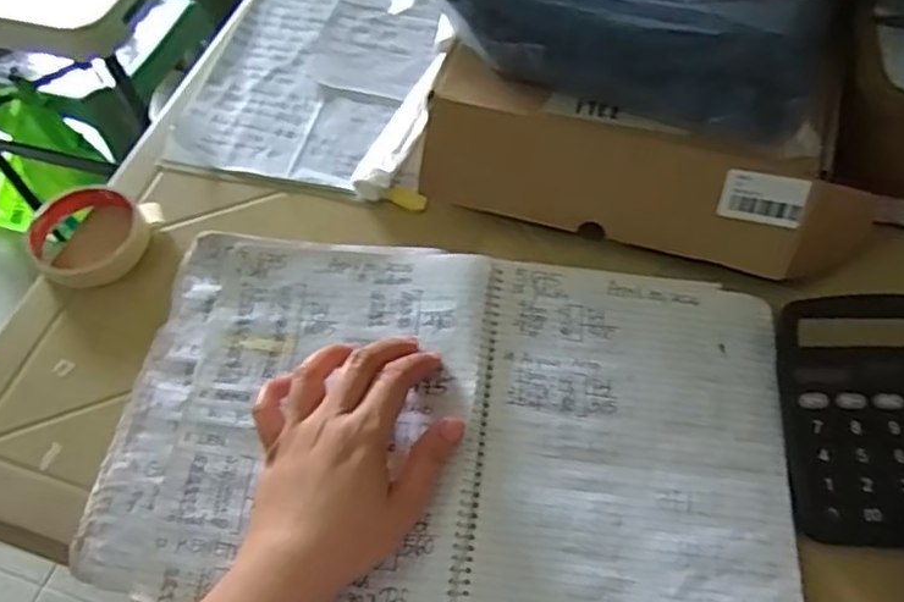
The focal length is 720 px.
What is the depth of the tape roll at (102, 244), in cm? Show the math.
Edge pixels: (30, 224), (161, 224)
Actual size ≈ 9.4 cm
Apparent size = 161 − 30 = 131 px
Distance from the camera = focal length × actual size ÷ apparent size = 720 × 9.4 ÷ 131 = 51.7 cm
